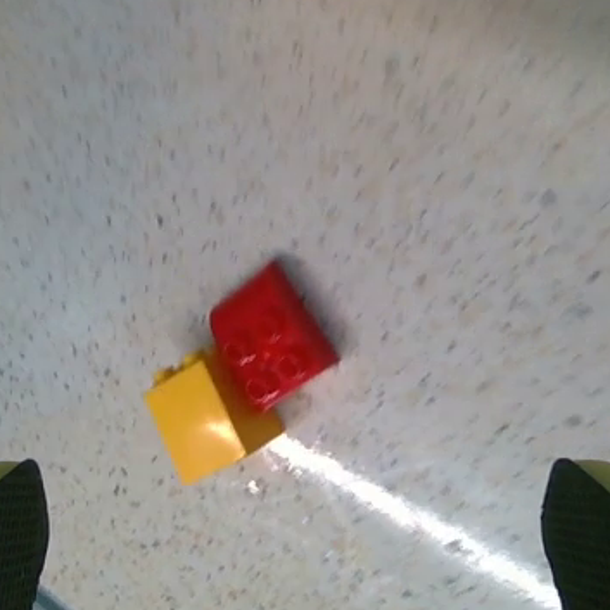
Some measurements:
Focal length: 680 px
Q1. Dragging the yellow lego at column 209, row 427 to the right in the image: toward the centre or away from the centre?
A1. Toward the centre.

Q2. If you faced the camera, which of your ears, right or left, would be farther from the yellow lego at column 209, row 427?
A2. Left.

